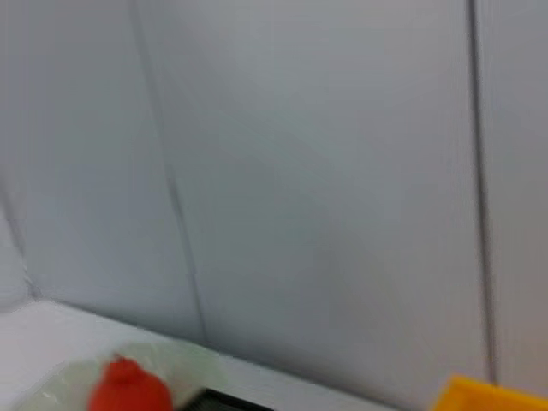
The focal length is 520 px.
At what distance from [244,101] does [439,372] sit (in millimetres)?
351

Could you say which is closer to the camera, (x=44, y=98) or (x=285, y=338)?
(x=285, y=338)

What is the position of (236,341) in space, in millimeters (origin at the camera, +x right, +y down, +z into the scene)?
(-57, 179, 690)

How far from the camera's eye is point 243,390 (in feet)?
1.858

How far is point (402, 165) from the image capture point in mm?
489

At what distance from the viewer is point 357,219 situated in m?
0.532

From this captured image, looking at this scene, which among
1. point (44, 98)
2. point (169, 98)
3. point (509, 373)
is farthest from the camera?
point (44, 98)

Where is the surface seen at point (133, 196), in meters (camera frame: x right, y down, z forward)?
(-0.202, -0.014, 0.715)

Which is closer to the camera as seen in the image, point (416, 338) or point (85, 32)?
point (416, 338)

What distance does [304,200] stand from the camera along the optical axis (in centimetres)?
56.1

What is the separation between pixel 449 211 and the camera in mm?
475

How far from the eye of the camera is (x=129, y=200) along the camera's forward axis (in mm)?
722

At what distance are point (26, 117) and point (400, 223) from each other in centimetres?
59.8

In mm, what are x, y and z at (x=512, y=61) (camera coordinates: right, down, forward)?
(184, -115, 413)

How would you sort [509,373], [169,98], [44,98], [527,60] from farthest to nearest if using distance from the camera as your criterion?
[44,98] → [169,98] → [509,373] → [527,60]

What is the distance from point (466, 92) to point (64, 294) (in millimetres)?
733

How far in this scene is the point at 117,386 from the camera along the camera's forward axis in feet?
1.665

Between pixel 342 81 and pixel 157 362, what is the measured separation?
367 mm

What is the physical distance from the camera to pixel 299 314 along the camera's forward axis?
2.018 ft

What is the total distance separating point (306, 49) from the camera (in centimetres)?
50.9

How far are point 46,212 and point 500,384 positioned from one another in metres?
0.698

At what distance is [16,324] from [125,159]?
0.327 m
